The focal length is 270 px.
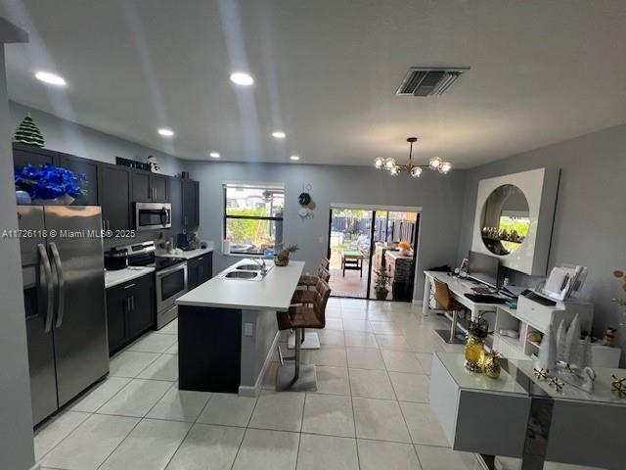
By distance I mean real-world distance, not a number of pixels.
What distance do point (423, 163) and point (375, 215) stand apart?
1.28 metres

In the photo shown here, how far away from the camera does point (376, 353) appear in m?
3.49

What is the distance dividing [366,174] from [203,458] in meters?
4.69

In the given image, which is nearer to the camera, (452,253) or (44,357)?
(44,357)

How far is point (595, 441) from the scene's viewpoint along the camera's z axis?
150 centimetres

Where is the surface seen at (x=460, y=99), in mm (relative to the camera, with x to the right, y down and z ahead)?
(1084, -998, 2000)

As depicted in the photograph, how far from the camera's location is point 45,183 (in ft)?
6.98

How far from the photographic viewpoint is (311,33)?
52.9 inches

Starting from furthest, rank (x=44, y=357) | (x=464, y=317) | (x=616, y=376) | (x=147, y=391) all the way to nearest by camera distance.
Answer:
(x=464, y=317) > (x=147, y=391) > (x=44, y=357) > (x=616, y=376)

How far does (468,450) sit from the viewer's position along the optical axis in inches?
58.7

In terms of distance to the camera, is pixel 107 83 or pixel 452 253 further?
pixel 452 253

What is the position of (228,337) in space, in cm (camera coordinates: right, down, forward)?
(-80, 96, 256)

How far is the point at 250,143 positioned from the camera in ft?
12.3

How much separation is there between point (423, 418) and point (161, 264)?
3669mm

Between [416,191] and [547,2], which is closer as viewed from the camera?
[547,2]

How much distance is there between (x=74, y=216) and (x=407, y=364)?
3715mm

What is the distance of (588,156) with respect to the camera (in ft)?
8.89

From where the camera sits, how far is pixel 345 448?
2.04 m

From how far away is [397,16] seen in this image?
120 cm

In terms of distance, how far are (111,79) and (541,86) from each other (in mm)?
2938

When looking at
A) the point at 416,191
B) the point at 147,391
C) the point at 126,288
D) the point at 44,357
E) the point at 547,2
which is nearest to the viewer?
the point at 547,2

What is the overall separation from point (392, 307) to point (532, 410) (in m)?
3.76

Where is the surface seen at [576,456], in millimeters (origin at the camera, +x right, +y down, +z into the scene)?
(1469, 1235, 1514)
